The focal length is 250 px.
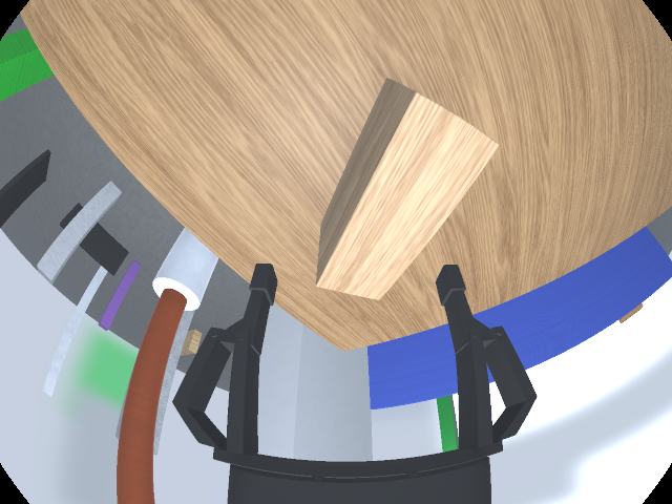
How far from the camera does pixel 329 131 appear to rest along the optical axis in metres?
0.19

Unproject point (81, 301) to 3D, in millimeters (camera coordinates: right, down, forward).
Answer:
(-1924, 377, 1123)

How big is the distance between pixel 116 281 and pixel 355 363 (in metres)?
2.21

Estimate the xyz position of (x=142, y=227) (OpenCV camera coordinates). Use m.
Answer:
(-1.196, -0.152, 1.193)

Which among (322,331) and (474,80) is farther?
(322,331)

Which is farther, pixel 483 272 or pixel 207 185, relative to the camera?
pixel 483 272

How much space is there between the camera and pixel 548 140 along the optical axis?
17.2 cm

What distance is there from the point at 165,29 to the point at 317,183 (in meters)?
0.21

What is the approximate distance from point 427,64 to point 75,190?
199.9cm

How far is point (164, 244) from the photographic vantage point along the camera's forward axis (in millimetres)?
1293

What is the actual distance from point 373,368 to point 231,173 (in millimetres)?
590

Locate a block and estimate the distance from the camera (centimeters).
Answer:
(396, 190), 13.7 centimeters

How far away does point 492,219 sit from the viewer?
25.2 centimetres

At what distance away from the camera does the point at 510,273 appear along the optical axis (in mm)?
322

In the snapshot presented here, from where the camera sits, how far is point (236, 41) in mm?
131

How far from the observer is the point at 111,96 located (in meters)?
0.14

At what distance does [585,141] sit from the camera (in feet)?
0.52
